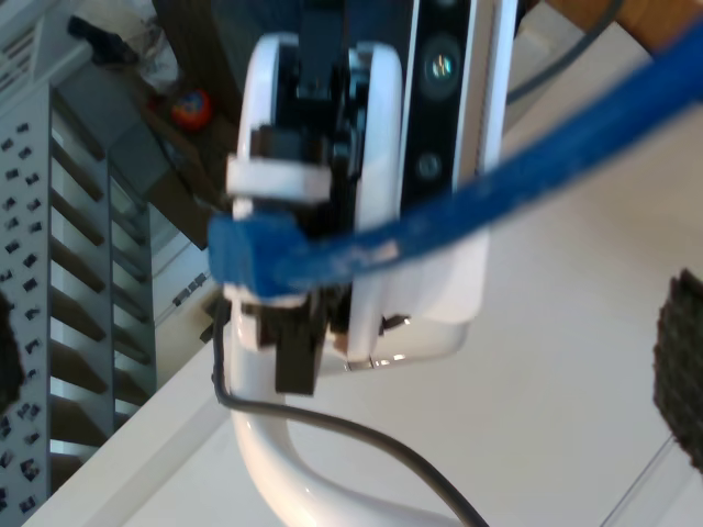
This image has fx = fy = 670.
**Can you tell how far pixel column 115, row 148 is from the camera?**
Pixel column 115, row 148 has a depth from the camera of 3.46 m.

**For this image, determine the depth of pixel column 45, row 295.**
Relative to the camera, pixel column 45, row 295 sits at a depth of 2.55 m.

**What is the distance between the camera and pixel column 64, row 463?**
The range from the camera to pixel column 64, row 463 is 2.17 m.

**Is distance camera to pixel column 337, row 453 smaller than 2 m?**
yes

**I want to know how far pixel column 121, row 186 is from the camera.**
The estimated depth of pixel column 121, row 186 from the camera is 3.48 m.

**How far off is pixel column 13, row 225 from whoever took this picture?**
The camera is separated from pixel column 13, row 225 by 2.69 m.

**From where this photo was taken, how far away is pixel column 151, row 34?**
Pixel column 151, row 34 lies at roughly 2.90 m from the camera.

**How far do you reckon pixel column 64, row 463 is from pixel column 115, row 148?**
The actual distance between pixel column 64, row 463 and pixel column 115, row 148 is close to 1.81 m.

